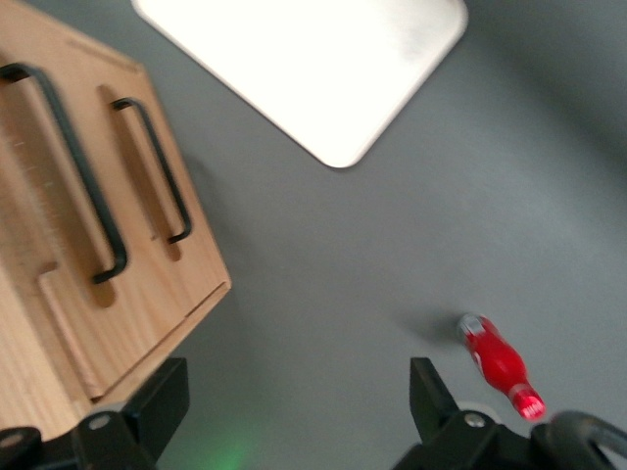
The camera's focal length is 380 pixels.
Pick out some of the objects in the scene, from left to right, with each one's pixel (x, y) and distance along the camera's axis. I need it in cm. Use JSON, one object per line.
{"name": "wooden box", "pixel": [110, 256], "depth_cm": 31.7}
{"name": "white board", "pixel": [332, 74], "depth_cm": 51.0}
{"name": "red bottle", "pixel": [499, 363], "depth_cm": 45.6}

